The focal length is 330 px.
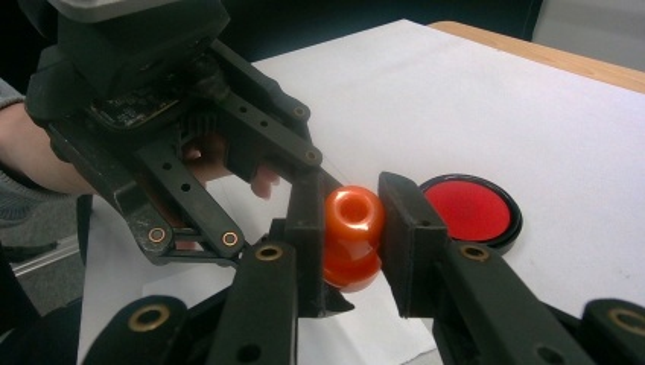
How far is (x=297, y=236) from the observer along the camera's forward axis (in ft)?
0.243

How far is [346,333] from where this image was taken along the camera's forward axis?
0.176 meters

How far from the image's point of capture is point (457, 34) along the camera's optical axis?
0.530 meters

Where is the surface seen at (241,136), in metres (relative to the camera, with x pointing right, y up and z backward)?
(-0.034, 0.019, -0.139)

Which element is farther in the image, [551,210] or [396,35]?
[396,35]

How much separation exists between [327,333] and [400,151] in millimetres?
171

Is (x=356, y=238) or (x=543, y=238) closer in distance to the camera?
(x=356, y=238)

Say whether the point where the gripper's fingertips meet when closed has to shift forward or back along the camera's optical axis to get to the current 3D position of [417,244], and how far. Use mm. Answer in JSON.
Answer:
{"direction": "back", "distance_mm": 38}

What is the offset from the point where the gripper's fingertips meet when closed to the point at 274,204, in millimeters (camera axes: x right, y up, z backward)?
(-46, -11, -146)

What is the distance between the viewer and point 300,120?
0.473ft

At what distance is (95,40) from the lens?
0.087 m

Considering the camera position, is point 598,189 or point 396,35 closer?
point 598,189

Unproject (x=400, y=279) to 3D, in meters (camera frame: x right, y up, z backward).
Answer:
(0.019, -0.023, -0.079)

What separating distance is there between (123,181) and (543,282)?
0.212m

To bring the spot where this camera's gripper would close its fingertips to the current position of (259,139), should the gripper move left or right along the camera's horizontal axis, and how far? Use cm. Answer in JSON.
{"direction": "left", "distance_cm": 3.4}

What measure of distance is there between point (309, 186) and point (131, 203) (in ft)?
0.189

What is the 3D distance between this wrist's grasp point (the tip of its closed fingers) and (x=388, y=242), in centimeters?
2.7

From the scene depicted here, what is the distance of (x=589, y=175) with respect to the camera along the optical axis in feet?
0.799

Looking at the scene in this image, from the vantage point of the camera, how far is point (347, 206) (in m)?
0.094

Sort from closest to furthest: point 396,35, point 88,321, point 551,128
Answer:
1. point 88,321
2. point 551,128
3. point 396,35

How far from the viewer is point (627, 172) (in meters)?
0.242

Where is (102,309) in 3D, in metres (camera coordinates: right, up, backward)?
(-0.136, -0.079, -0.203)

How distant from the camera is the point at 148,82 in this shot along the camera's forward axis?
11.5 centimetres

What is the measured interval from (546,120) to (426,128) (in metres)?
0.108

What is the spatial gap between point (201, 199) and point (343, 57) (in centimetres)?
40.5

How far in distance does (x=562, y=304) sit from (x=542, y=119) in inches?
7.65

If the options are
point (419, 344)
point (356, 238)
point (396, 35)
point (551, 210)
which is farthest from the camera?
point (396, 35)
